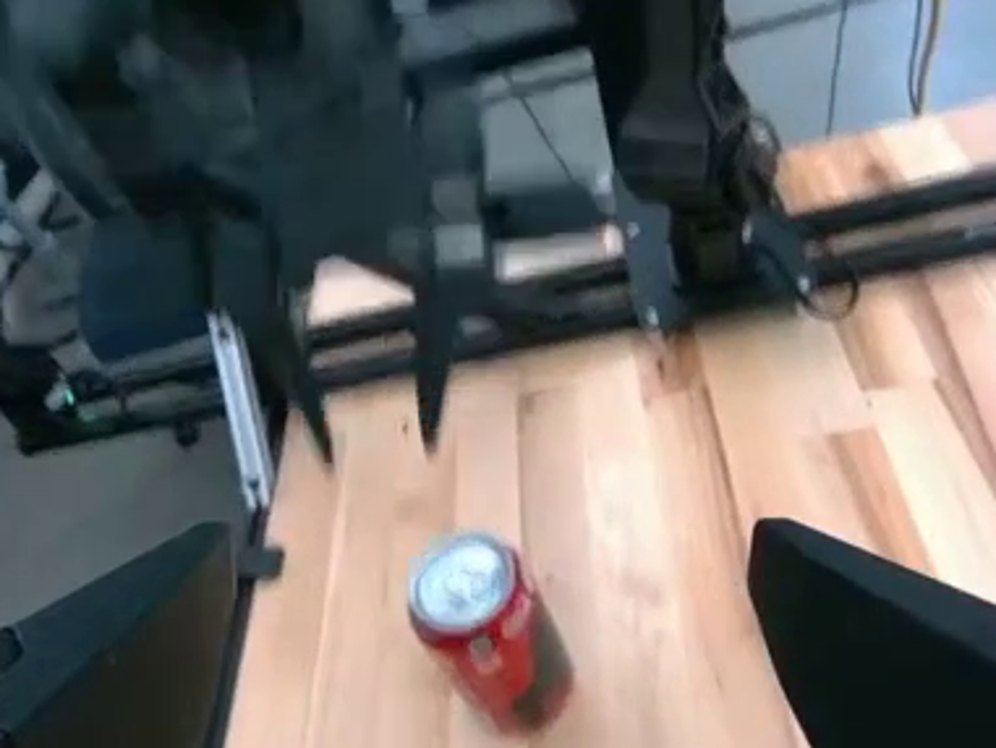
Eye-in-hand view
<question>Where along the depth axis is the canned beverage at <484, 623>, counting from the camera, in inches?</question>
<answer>around 15.6 inches</answer>
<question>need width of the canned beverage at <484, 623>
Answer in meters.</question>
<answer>around 0.056 meters</answer>
